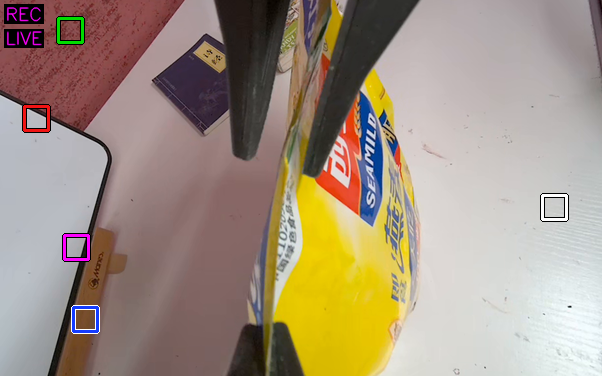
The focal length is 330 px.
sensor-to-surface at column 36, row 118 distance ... 13.8 inches
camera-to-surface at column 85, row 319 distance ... 12.3 inches
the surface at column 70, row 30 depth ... 19.5 inches
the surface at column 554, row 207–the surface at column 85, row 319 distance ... 17.8 inches
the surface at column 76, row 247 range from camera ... 13.5 inches
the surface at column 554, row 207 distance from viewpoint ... 13.4 inches
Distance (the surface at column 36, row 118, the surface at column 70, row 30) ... 9.3 inches
